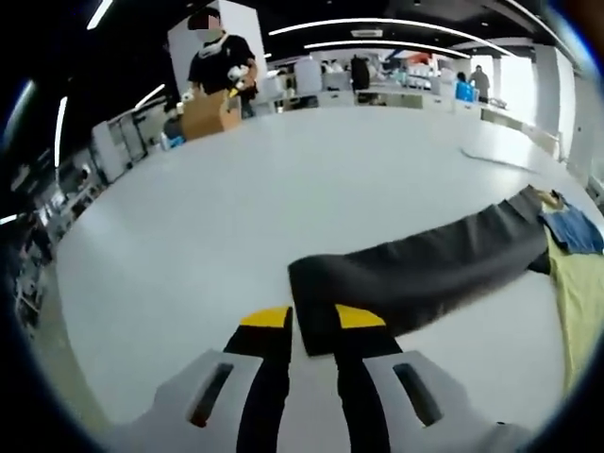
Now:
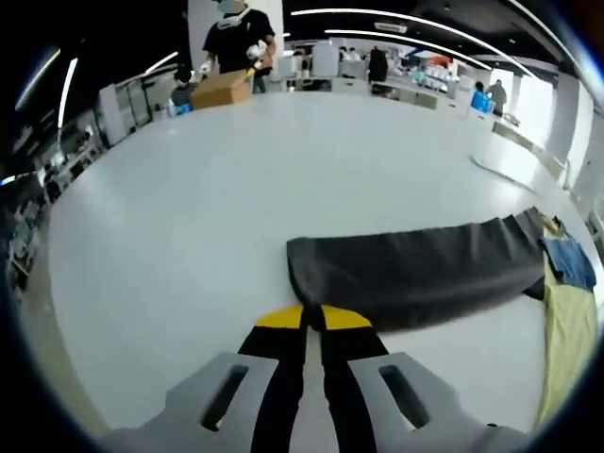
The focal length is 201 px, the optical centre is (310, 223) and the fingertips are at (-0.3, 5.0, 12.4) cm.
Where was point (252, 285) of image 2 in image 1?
[259, 305]
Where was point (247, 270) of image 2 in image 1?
[253, 291]
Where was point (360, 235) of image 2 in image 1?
[361, 249]
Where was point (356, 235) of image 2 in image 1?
[357, 250]
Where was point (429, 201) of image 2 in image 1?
[425, 200]
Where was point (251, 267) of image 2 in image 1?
[257, 288]
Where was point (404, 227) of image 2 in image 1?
[400, 235]
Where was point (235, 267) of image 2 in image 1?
[241, 290]
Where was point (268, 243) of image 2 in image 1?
[271, 264]
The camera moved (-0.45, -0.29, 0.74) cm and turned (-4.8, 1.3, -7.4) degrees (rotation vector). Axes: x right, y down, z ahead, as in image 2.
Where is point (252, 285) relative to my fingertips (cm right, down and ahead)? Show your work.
Same point in image 1: (259, 305)
Lens distortion: small
With the camera's turn undone = (259, 305) rotated by (4.8, -1.3, 7.4) degrees = (247, 279)
Disparity in y = 279 - 285 = -6 px, too small to triangulate
Depth by eye ≈ 17.0 cm
Right of the camera ≈ -5.3 cm
Down from the camera ≈ 5.6 cm
From the fingertips = (right, down, depth) - fingertips = (-5.3, 5.6, 17.0) - (-0.3, 5.0, 12.4) = (-5.0, 0.6, 4.6) cm
If I closed now, would that point be between the fingertips? no
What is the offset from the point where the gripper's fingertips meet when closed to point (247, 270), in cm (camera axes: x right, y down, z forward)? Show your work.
Same point in image 1: (253, 291)
Lens distortion: small
With the camera's turn undone = (253, 291) rotated by (4.8, -1.3, 7.4) degrees = (242, 265)
Disparity in x = 242 - 247 = -5 px, too small to triangulate
Depth by eye ≈ 18.1 cm
Right of the camera ≈ -6.0 cm
Down from the camera ≈ 4.5 cm
From the fingertips = (right, down, depth) - fingertips = (-6.0, 4.5, 18.1) - (-0.3, 5.0, 12.4) = (-5.7, -0.5, 5.7) cm
If I closed now, would that point be between the fingertips? no
